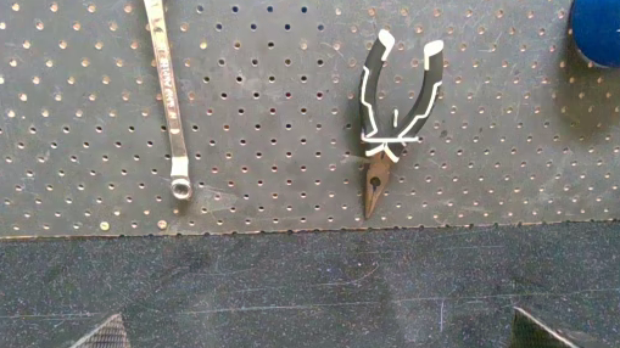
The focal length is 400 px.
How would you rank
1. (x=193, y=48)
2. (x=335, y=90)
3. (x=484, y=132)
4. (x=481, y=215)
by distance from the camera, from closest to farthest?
(x=193, y=48) < (x=335, y=90) < (x=484, y=132) < (x=481, y=215)

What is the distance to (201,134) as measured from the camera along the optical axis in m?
0.332

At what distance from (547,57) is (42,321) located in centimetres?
44.1

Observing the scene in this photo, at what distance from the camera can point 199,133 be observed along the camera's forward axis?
33.1 cm

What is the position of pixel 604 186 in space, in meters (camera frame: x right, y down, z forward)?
(0.289, 0.013, 0.385)

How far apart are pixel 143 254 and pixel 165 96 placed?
13.8cm

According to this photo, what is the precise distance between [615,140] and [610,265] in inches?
4.58

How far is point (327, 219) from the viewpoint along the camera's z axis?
14.71 inches

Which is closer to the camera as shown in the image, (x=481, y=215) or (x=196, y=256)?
(x=196, y=256)

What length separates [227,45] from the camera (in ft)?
1.005

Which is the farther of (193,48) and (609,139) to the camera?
(609,139)

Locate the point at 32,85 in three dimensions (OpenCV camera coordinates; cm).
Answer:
(-21.5, -6.8, 30.5)

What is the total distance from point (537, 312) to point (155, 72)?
1.137 ft

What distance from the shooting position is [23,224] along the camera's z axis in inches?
13.80

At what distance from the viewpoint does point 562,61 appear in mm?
333

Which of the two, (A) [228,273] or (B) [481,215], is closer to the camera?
(A) [228,273]

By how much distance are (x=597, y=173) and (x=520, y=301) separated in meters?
0.168

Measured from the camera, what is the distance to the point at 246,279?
1.041ft

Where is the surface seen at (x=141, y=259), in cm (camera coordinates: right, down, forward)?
(-14.4, 7.4, 33.4)

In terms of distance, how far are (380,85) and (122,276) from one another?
0.861 ft

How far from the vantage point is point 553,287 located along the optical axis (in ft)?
1.038

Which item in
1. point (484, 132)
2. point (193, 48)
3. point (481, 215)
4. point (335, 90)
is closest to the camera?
point (193, 48)

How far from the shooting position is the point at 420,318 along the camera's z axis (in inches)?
11.27
